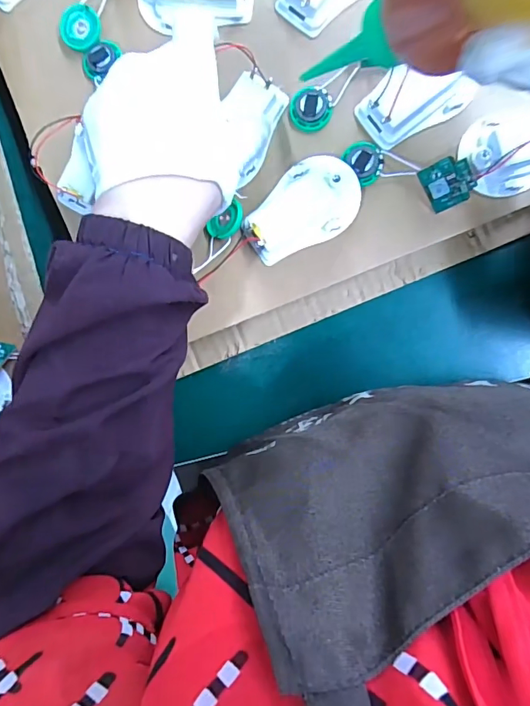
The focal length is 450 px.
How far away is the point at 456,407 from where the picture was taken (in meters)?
0.211

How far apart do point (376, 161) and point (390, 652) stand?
0.272m

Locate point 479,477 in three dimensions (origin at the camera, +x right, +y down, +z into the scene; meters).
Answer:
(0.083, 0.048, 0.174)

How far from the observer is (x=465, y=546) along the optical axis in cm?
15.5

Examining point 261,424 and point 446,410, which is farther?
point 261,424

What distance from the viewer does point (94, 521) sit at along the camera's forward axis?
22.3 cm

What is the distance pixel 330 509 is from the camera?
0.192 m

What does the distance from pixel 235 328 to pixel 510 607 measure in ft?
0.781

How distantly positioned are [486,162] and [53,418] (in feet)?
0.969

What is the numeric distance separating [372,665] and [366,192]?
26.6cm

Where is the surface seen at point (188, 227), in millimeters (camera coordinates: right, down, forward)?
(-40, -65, 233)

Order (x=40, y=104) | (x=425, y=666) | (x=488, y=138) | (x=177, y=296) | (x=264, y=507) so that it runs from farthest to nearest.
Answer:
(x=40, y=104), (x=488, y=138), (x=177, y=296), (x=264, y=507), (x=425, y=666)

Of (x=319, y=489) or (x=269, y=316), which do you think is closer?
(x=319, y=489)

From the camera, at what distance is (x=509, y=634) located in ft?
0.456

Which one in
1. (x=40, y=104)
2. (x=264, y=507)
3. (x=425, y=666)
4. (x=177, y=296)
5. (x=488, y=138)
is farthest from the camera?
(x=40, y=104)

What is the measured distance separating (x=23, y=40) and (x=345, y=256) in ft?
0.899

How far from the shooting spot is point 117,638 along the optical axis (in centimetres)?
20.1

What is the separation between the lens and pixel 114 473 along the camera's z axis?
22.5 centimetres

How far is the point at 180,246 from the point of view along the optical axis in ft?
0.752

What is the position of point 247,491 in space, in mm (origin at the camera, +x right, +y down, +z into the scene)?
(-8, 65, 212)

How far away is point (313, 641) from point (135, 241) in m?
0.183

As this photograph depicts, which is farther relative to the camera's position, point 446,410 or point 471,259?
point 471,259

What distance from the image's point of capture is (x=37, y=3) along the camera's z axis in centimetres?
31.8
